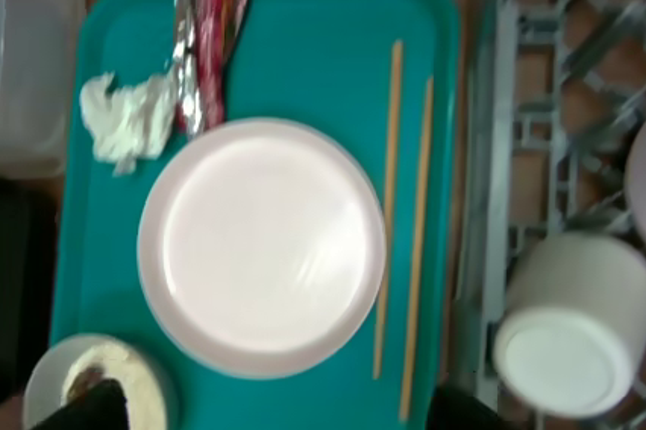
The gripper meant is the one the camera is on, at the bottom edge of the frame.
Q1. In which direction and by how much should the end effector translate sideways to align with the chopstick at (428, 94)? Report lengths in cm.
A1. Should be 10.7 centimeters right.

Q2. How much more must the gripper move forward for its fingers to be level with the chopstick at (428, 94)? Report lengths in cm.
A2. Roughly 28.7 centimeters ahead of the tips.

